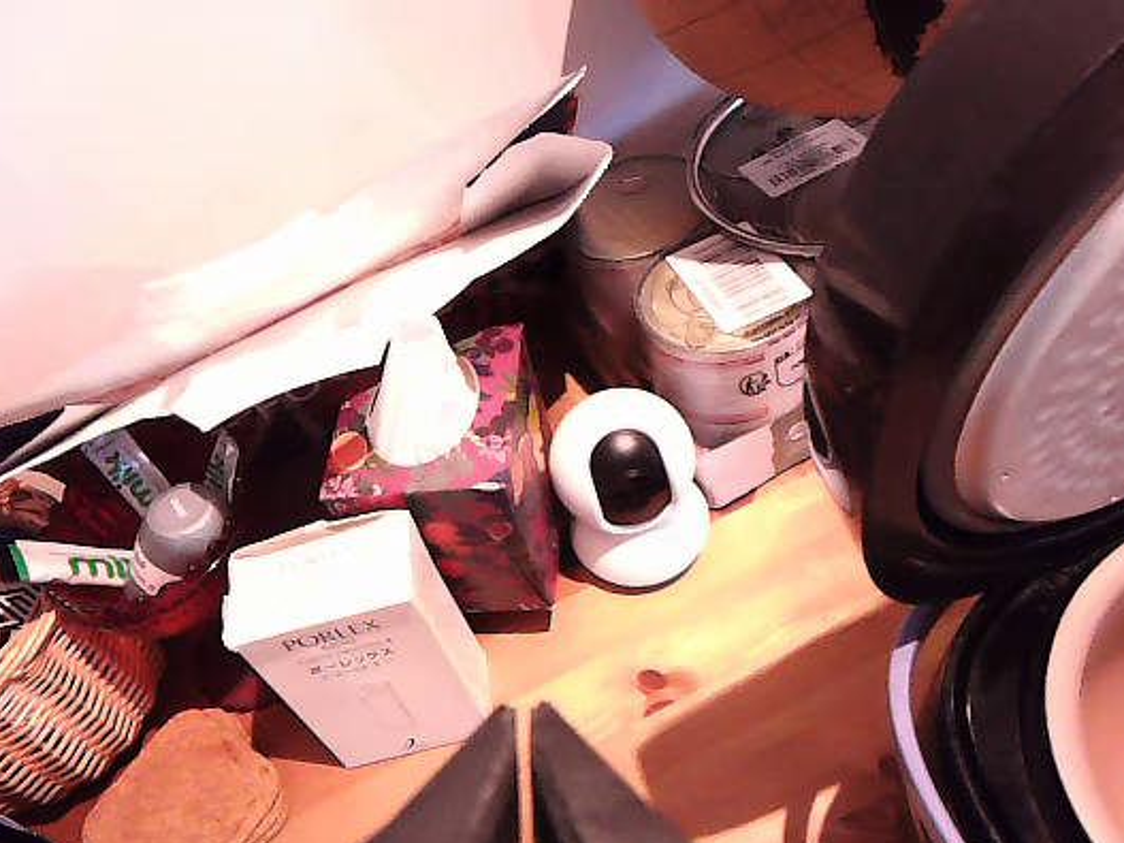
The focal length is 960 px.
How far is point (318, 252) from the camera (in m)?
0.551
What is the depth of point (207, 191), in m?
0.648
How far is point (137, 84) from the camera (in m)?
0.587
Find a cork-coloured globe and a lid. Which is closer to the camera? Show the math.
Cork-coloured globe: pixel (790, 54), depth ≈ 48.3 cm
Lid: pixel (638, 214), depth ≈ 66.7 cm
Comparison: 48.3 < 66.7
Answer: cork-coloured globe
